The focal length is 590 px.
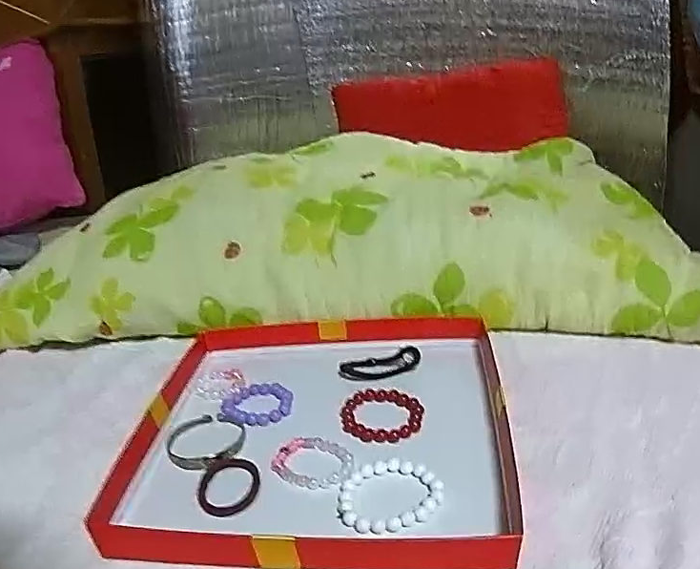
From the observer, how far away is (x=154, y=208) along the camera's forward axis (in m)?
0.676

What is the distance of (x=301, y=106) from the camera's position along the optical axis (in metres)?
1.124

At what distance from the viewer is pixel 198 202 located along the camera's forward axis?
0.661m

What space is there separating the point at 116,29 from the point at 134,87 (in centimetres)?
14.0

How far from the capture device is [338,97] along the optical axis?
1083mm

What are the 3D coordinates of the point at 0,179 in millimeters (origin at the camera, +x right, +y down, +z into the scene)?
(-556, -203, 831)

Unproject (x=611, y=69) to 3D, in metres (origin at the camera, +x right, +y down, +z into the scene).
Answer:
(0.459, -0.412, 0.936)

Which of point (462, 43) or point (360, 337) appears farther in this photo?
point (462, 43)

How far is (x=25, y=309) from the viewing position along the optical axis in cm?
64.2

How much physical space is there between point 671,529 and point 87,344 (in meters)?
0.612

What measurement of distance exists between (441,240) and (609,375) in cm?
20.3

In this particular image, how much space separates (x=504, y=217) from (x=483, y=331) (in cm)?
12.8

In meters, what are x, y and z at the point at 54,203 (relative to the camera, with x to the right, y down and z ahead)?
(-0.476, -0.156, 0.878)

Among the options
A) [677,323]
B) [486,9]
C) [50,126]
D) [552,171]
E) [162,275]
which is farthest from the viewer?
[486,9]

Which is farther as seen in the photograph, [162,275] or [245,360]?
[162,275]

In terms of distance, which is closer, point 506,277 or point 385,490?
point 385,490

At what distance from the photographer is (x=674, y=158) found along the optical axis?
0.968 metres

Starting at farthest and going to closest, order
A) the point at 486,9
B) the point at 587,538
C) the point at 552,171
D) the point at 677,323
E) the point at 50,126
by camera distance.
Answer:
the point at 486,9 > the point at 50,126 > the point at 552,171 > the point at 677,323 > the point at 587,538

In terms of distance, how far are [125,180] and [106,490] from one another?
93.6cm

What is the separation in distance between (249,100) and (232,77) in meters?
0.061

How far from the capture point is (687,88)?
0.912 m

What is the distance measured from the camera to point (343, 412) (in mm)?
434

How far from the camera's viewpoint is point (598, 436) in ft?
1.320
